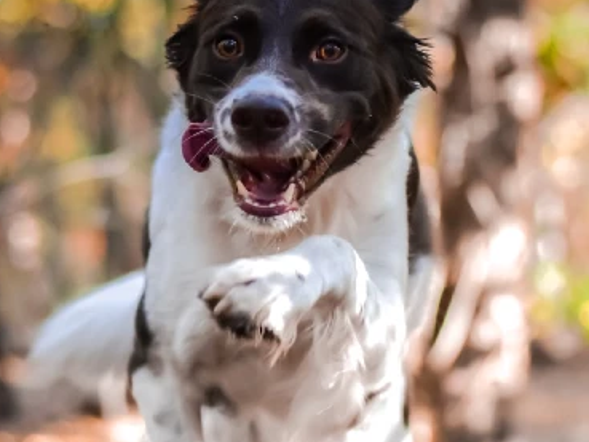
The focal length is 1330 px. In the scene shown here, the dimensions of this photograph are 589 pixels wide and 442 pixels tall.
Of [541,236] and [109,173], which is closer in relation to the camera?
[109,173]

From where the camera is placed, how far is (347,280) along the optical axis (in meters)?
3.24

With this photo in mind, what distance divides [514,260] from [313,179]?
15.0 ft

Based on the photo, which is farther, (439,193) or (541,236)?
(541,236)

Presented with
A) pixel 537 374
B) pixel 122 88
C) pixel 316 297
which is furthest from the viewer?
pixel 537 374

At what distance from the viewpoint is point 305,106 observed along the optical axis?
3.38 metres

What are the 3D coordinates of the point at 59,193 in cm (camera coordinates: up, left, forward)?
(29, 252, 1426)

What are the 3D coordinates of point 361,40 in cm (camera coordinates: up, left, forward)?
(50, -18, 365)

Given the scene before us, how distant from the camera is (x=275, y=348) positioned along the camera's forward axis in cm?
325

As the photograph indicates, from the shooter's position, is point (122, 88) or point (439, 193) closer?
point (439, 193)

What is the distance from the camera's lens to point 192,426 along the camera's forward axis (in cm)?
368

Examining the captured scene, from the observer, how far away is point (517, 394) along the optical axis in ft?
26.6

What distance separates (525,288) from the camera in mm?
8076

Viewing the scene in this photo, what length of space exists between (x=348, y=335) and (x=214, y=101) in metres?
0.71

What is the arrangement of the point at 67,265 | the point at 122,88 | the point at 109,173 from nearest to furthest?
1. the point at 109,173
2. the point at 122,88
3. the point at 67,265

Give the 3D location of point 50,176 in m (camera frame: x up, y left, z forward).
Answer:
(0.26, 1.40, 7.58)

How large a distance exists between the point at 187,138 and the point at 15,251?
11.2 meters

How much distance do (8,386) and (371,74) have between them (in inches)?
206

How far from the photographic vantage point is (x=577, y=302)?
8747 millimetres

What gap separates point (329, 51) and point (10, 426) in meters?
5.13

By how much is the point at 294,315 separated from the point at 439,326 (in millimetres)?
5020

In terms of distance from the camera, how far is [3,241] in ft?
36.6

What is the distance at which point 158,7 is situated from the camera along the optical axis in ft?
34.3
